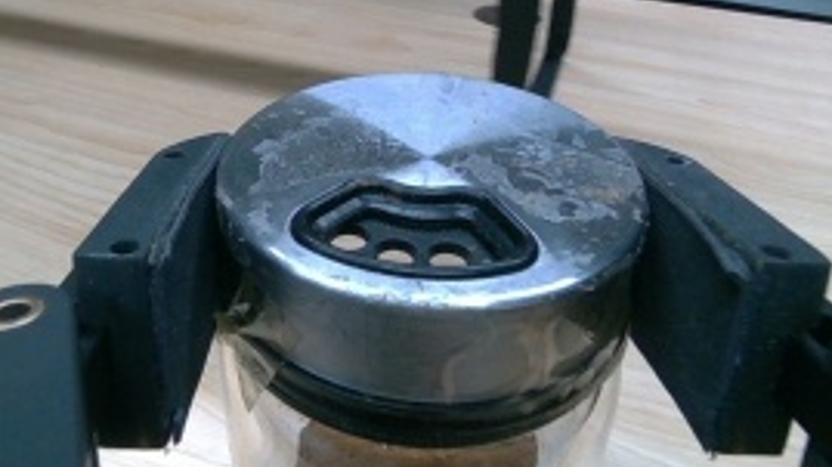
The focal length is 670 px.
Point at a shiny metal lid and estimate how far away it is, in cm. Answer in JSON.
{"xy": [434, 202], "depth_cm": 8.2}
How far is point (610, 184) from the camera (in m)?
0.085
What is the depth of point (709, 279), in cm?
7.2
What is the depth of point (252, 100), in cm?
37.1
